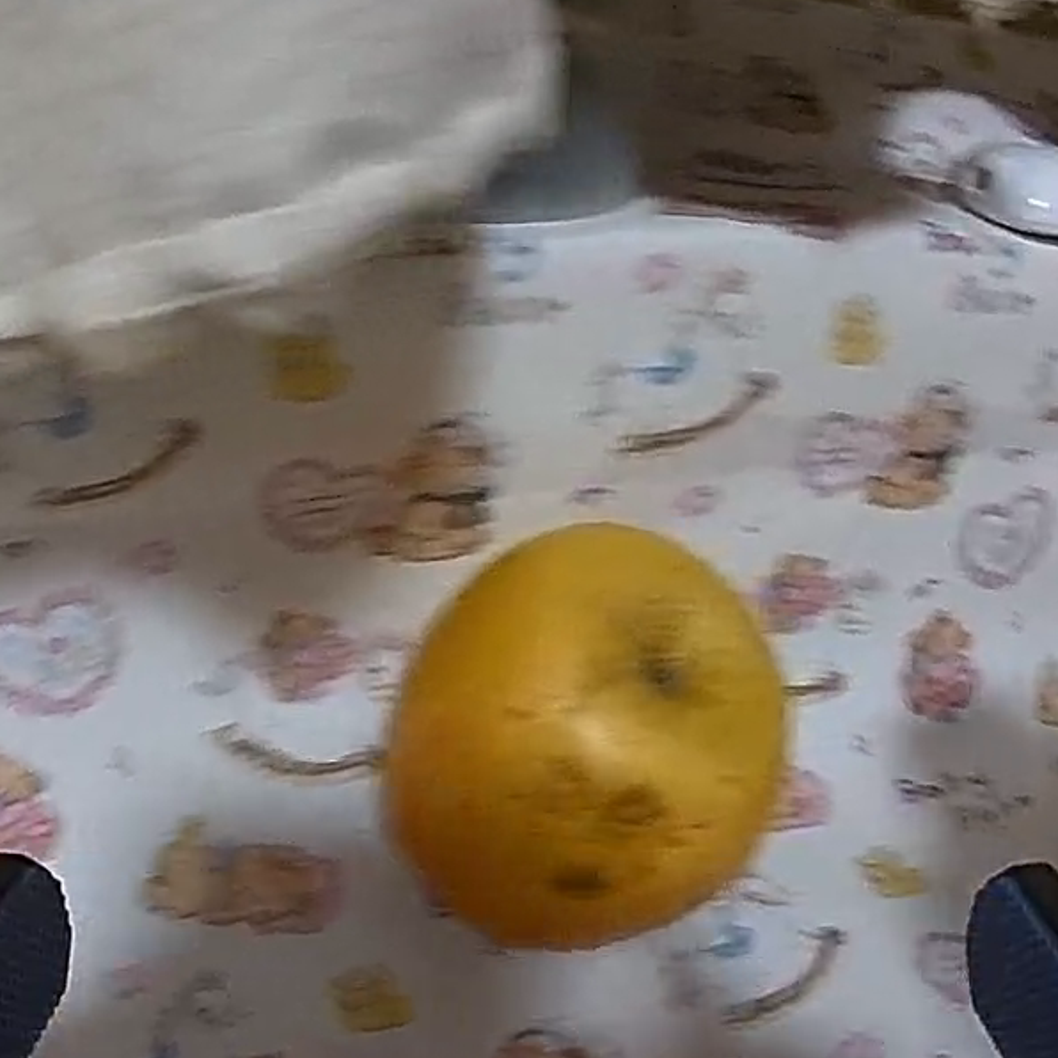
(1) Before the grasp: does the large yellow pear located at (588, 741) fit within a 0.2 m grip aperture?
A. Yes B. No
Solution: A
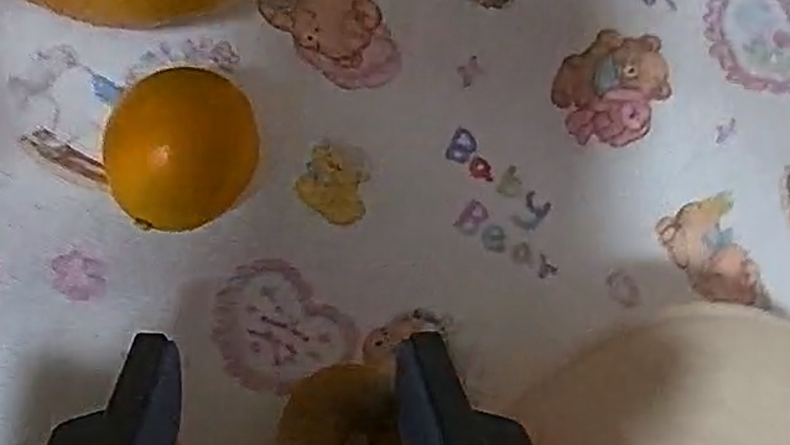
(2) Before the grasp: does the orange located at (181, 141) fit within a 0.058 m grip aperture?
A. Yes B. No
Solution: A
